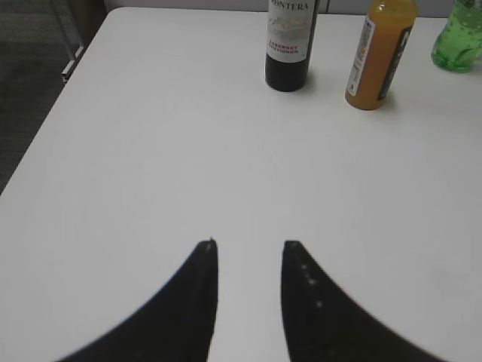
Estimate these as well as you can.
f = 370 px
**How far forward, along the gripper's axis, is the juice bottle at 390,18 from the tips of the jaws?**
12.3 inches

**Can you confirm the juice bottle at 390,18 lies to the right of the end effector?**
Yes

